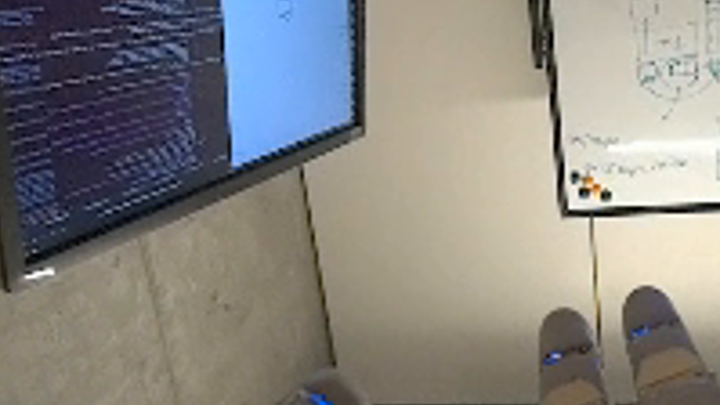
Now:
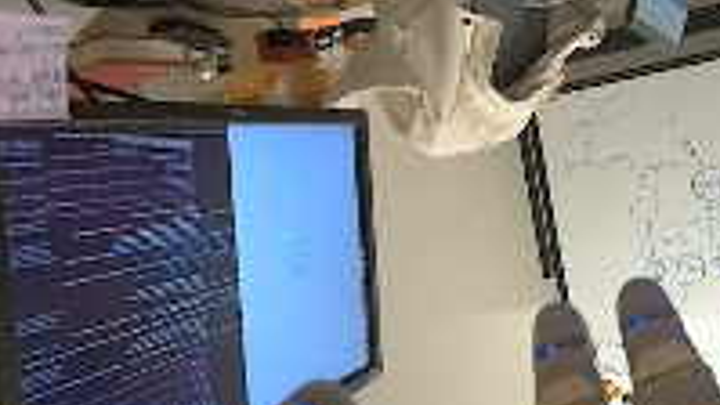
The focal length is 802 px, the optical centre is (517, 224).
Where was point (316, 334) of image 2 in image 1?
[300, 83]
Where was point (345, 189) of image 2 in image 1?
out of view
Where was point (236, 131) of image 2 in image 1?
out of view
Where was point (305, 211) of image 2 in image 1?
out of view
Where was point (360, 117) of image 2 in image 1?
out of view
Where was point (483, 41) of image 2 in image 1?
out of view
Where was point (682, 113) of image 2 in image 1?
out of view
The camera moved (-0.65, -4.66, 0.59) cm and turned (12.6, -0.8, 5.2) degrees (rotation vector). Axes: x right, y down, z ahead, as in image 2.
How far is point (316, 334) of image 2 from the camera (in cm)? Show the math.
In image 1: (300, 83)
Lens distortion: small, but non-square pixels can throw off triangulation
Depth by eye ≈ 106.7 cm
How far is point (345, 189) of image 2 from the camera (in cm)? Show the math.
In image 1: out of view, so can't triangulate
Depth by eye ≈ 114.3 cm
